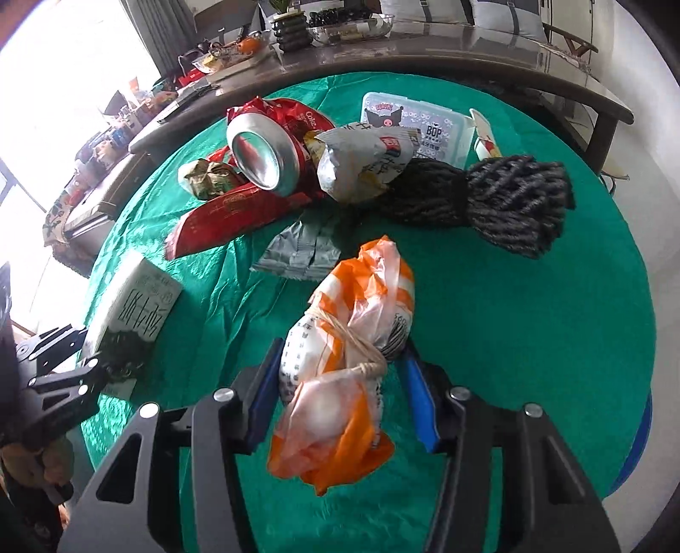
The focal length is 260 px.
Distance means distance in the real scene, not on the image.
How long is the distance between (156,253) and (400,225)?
24.4 centimetres

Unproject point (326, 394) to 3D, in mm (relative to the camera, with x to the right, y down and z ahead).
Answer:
(-4, 38, 83)

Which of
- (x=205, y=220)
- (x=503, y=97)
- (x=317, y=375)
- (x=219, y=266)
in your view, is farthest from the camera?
(x=503, y=97)

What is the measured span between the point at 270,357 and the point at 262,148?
11.9 centimetres

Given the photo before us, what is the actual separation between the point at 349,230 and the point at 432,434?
137mm

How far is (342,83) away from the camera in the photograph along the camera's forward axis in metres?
0.333

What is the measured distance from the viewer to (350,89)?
317 millimetres

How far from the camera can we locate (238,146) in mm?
147

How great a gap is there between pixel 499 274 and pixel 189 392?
0.718ft

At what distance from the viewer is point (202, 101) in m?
0.429

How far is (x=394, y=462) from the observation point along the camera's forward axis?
0.359 ft

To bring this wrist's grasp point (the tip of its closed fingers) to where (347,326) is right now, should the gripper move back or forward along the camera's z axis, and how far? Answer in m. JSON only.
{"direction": "back", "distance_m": 0.031}

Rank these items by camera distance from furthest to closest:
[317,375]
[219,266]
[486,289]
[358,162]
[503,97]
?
[503,97] → [219,266] → [486,289] → [358,162] → [317,375]

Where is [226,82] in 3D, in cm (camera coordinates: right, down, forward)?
(-28.5, -50.4, 47.1)

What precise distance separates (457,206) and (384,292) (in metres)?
0.075

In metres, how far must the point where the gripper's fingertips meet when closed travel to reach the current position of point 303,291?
0.055

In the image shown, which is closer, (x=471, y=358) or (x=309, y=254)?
(x=471, y=358)

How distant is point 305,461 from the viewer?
76mm

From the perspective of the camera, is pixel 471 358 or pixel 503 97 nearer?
pixel 471 358

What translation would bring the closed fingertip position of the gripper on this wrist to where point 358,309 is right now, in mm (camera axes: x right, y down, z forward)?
(7, -26, -26)

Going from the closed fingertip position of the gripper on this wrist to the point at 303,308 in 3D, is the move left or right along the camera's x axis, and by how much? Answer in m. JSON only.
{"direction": "left", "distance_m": 0.023}

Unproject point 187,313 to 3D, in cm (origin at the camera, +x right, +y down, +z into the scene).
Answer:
(-11.9, 2.4, 18.0)

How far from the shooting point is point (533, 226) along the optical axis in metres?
0.098

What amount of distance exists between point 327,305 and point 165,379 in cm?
15.1

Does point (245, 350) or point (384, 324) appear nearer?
point (384, 324)

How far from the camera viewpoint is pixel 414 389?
0.089m

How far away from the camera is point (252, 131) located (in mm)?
131
